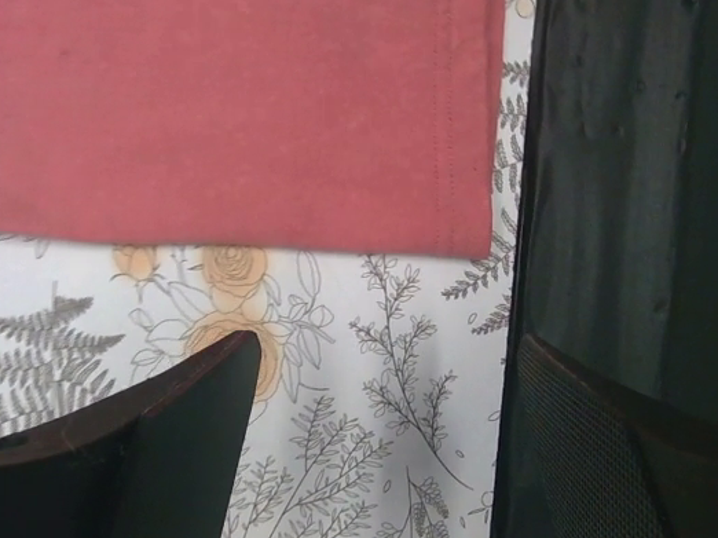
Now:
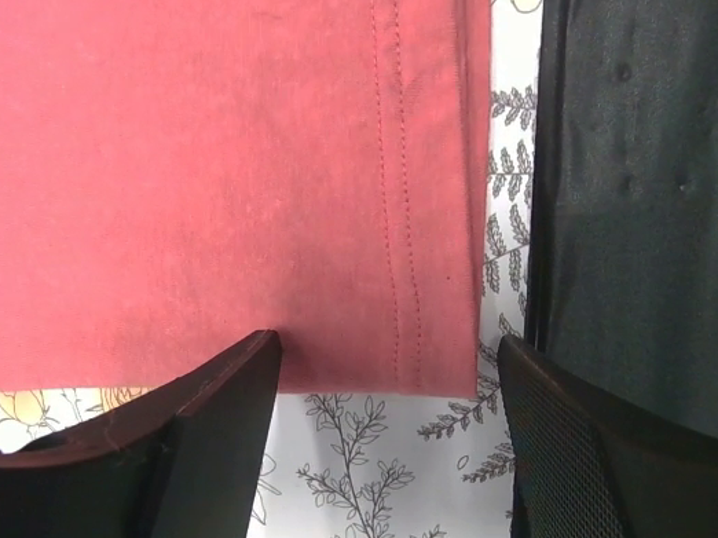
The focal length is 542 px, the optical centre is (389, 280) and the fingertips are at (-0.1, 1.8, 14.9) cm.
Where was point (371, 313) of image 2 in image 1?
[420, 194]
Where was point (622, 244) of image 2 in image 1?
[579, 167]
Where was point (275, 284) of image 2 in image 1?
[354, 171]
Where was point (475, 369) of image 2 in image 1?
[488, 241]
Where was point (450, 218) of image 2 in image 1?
[477, 131]
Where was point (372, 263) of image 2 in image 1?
[424, 159]
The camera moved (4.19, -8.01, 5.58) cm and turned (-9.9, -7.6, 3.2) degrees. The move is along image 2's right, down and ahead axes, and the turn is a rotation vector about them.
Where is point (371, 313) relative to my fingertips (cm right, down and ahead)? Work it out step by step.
In image 1: (420, 194)
Lens distortion: small
With the camera's turn undone = (420, 194) rotated by (9.9, 7.6, -3.2) degrees = (488, 88)
Parallax in y = 88 - 313 = -225 px
Pixels from centre = 88 - 280 = -192 px
Depth = (focal length * move down - pixels from centre * move ahead) / parallax = (542 * (-8.01) - (-192) * 5.58) / (-225) = (-4341.42 - (-1071.36)) / (-225) = -3270.06 / (-225) = 14.5 cm
Right of the camera = (x - centre x) * depth / focal length = (371 - 389) * 14.5 / 542 = -0.5 cm
Down from the camera = (y - centre y) * depth / focal length = (313 - 280) * 14.5 / 542 = 0.9 cm
Offset = (right, down, depth) - fingertips = (-0.5, 0.9, 14.5) - (-0.1, 1.8, 14.9) = (-0.4, -0.9, -0.4) cm
Is that point where the fingertips would close? yes
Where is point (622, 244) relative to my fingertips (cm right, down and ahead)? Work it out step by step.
In image 1: (579, 167)
Lens distortion: small
With the camera's turn undone = (579, 167) rotated by (9.9, 7.6, -3.2) degrees = (668, 40)
Parallax in y = 40 - 244 = -204 px
Pixels from centre = 40 - 280 = -240 px
Depth = (focal length * move down - pixels from centre * move ahead) / parallax = (542 * (-8.01) - (-240) * 5.58) / (-204) = (-4341.42 - (-1339.2)) / (-204) = -3002.22 / (-204) = 14.7 cm
Right of the camera = (x - centre x) * depth / focal length = (622 - 389) * 14.7 / 542 = 6.3 cm
Down from the camera = (y - centre y) * depth / focal length = (244 - 280) * 14.7 / 542 = -1.0 cm
Offset = (right, down, depth) - fingertips = (6.3, -1.0, 14.7) - (-0.1, 1.8, 14.9) = (6.4, -2.8, -0.2) cm
Is that point where the fingertips would close? no
